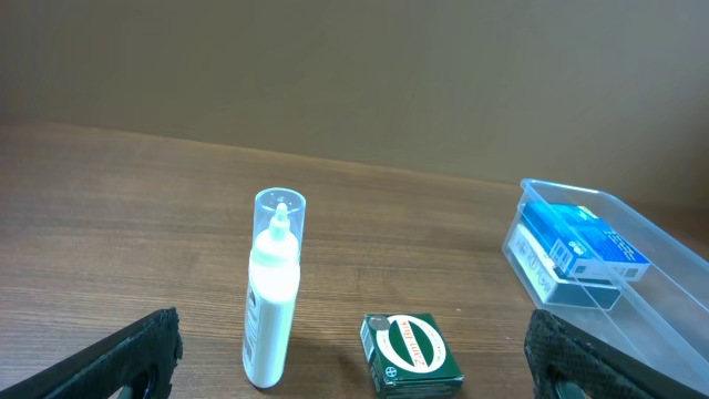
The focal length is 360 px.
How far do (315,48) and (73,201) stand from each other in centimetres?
36.4

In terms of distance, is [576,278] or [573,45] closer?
[576,278]

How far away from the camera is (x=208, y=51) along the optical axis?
0.52m

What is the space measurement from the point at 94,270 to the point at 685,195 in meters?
1.02

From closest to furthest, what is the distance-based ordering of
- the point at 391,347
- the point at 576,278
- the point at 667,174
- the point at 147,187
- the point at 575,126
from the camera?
1. the point at 391,347
2. the point at 576,278
3. the point at 147,187
4. the point at 575,126
5. the point at 667,174

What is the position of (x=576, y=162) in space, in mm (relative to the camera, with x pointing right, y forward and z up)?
(419, 677, 73)

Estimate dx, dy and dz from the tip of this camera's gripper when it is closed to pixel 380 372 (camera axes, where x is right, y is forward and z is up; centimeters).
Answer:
(1.9, 16.7, -9.2)

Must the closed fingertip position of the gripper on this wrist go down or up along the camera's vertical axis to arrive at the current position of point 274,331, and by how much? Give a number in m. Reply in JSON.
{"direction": "down", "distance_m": 0.047}

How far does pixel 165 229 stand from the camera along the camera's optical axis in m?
0.38

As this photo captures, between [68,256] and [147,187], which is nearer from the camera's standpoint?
[68,256]

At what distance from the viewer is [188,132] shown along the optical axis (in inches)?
22.63

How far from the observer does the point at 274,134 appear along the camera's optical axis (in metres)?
0.59

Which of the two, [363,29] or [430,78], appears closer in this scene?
[363,29]

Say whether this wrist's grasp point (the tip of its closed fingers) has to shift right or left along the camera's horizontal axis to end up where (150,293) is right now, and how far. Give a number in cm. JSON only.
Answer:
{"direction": "left", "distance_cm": 17.5}

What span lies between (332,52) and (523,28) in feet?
0.96

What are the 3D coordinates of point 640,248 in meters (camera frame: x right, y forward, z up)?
(0.321, 0.401, -0.054)

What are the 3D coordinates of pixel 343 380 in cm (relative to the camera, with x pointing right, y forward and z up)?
(-0.9, 27.2, -13.7)

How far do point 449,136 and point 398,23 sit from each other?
20.5cm

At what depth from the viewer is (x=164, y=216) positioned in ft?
1.31

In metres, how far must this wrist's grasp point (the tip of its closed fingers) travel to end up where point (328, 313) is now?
0.24

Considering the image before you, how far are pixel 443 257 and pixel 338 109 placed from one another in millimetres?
292

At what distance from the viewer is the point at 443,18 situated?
0.53 m

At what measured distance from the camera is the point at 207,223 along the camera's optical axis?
1.328 feet

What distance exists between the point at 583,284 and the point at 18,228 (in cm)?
56.2

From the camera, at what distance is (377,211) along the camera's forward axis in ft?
1.65

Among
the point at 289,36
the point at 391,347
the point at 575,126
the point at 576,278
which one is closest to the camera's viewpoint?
the point at 391,347

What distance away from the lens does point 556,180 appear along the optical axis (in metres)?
0.69
